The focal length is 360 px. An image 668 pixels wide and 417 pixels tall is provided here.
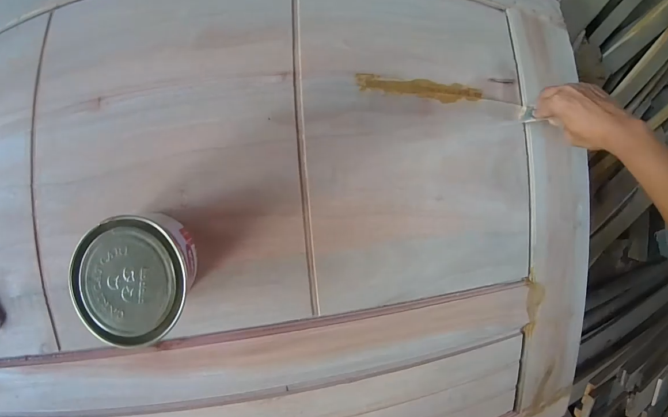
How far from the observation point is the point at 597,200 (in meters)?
1.28

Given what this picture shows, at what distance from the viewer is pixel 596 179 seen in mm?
1228

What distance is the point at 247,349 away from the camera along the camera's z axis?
38.1 cm

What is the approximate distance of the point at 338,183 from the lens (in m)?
0.41

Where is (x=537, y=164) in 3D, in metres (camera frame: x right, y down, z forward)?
(0.319, -0.082, 0.496)

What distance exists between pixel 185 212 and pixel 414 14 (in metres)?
0.40

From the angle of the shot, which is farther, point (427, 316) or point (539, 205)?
point (539, 205)

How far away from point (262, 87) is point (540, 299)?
20.42 inches

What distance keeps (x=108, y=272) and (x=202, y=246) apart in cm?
13.1

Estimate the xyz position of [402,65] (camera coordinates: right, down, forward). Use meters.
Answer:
(0.085, -0.191, 0.432)

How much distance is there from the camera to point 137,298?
0.812ft

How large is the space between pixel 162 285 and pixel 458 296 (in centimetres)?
37.5

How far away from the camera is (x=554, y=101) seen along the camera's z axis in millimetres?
369

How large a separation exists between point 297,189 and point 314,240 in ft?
0.20

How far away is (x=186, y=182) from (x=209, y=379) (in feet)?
0.75

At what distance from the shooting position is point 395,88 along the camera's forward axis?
1.404 ft

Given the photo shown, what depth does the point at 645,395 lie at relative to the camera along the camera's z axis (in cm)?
110.0

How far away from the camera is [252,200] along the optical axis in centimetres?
38.3

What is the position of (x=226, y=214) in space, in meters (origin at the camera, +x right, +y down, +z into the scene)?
(-0.117, 0.004, 0.376)

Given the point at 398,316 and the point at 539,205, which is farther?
the point at 539,205
